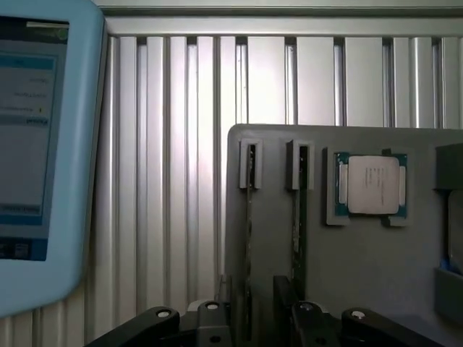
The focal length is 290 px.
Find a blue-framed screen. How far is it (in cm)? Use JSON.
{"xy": [29, 129], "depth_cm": 19.4}
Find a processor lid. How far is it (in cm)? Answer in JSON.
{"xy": [371, 185], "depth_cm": 20.5}
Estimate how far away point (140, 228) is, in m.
0.227
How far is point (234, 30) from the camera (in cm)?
23.0
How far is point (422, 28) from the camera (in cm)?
23.1
